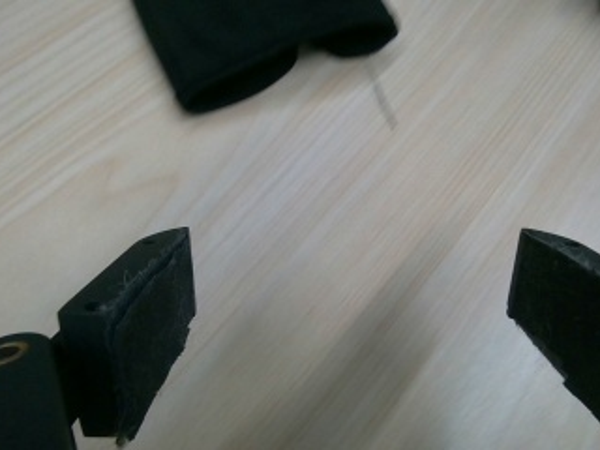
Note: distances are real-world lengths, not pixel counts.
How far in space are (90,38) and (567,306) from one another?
186mm

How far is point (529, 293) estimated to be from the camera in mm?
84

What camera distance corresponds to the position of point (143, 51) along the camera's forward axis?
0.164m

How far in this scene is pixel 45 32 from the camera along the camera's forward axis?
0.546 ft

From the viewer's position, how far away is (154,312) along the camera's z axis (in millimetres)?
75

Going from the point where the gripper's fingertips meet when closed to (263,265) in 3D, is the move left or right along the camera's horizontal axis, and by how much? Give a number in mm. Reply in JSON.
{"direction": "left", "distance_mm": 26}

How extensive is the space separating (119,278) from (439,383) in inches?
3.85

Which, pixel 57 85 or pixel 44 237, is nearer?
pixel 44 237

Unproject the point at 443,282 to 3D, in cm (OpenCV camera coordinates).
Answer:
(4.8, 1.9, 13.3)

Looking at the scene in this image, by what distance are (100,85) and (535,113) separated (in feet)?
0.561

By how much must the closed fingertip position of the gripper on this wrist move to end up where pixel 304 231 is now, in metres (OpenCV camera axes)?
(-0.013, -0.005, 0.025)

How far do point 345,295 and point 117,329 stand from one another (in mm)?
80

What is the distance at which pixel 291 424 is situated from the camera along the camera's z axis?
117mm

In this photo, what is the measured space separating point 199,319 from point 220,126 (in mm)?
70

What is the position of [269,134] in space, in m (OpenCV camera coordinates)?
(-0.011, -0.034, 0.152)

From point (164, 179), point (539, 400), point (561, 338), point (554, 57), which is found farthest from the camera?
point (554, 57)

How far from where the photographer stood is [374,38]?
0.527 feet

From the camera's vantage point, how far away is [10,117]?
151mm

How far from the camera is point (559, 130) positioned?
0.515ft

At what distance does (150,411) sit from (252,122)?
0.101 meters

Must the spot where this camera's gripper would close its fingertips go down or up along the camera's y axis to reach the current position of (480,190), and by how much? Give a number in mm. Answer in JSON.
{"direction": "up", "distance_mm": 20}

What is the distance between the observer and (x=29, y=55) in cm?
16.2

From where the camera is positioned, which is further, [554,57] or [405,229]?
[554,57]

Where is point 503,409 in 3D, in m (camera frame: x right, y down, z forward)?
(0.061, 0.056, 0.119)

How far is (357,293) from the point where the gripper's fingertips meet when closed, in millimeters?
24

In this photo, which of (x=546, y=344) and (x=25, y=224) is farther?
(x=25, y=224)

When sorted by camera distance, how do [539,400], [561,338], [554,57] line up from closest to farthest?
[561,338] < [539,400] < [554,57]
